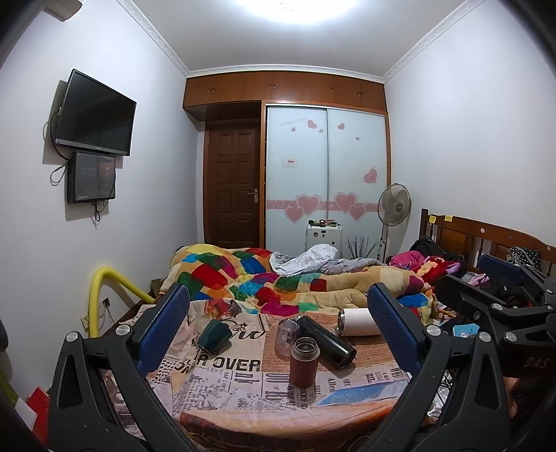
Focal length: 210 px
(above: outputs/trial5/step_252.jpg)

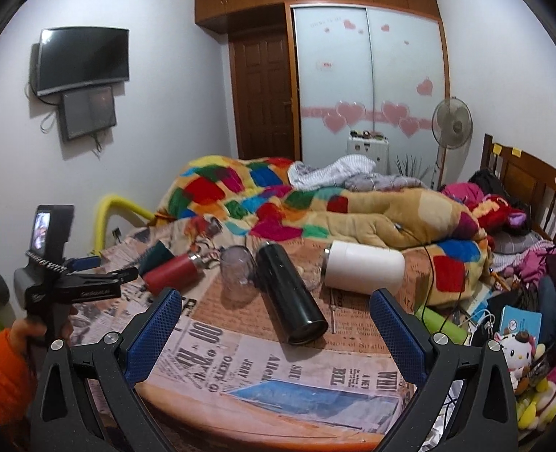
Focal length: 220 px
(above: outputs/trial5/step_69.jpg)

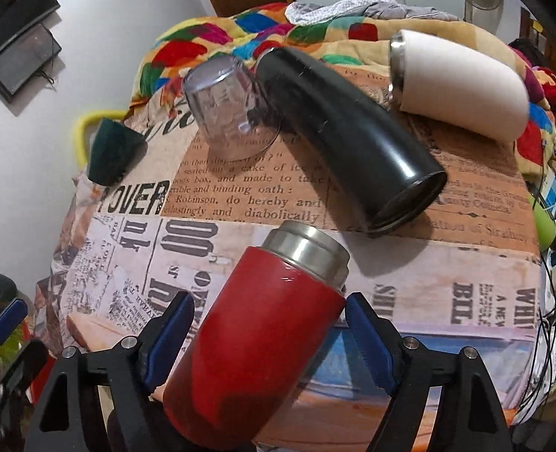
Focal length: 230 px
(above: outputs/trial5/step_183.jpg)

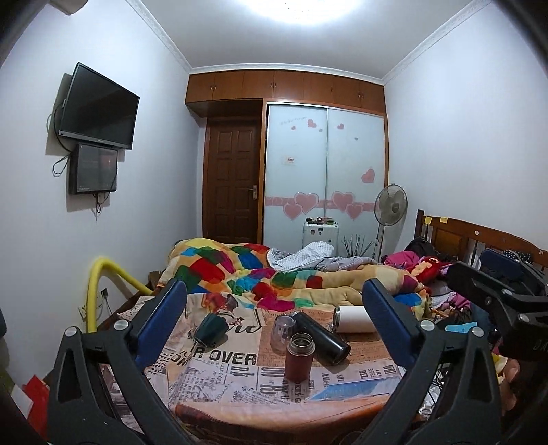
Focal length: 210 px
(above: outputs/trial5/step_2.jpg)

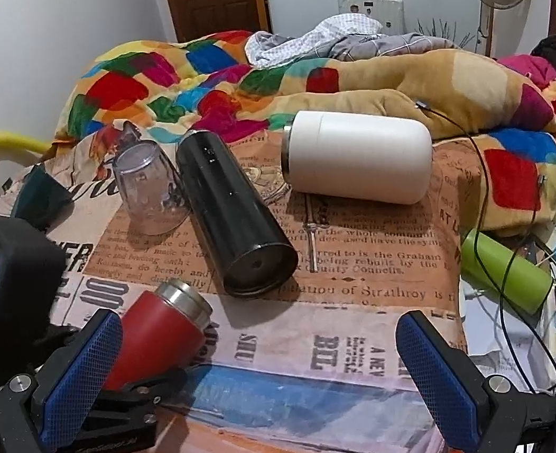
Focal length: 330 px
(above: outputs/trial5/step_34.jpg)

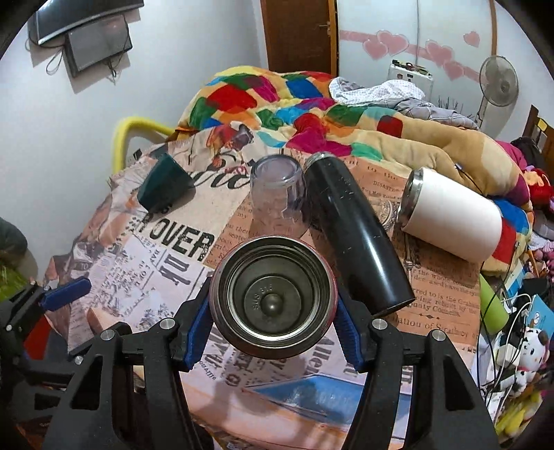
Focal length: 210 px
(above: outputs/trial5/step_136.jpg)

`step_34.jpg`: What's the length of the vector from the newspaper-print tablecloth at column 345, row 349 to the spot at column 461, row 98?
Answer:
About 0.53 m apart.
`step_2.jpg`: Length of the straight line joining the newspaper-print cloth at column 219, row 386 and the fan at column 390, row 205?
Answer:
Estimated: 2.05 m.
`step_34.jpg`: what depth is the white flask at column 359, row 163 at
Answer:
Estimated at 0.28 m.
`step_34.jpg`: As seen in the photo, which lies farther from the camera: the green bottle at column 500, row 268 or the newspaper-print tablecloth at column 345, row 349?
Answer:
The green bottle lies farther out.
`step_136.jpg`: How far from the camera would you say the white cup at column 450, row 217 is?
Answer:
Approximately 0.17 m.
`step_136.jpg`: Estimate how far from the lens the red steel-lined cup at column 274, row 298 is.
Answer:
Its depth is about 0.09 m.
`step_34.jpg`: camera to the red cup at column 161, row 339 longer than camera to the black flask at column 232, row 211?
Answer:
no
